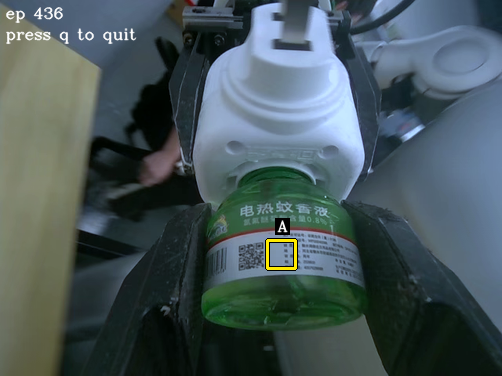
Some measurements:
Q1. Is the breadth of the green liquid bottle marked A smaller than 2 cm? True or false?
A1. False.

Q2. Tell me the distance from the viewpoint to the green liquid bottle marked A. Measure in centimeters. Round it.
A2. 7 cm.

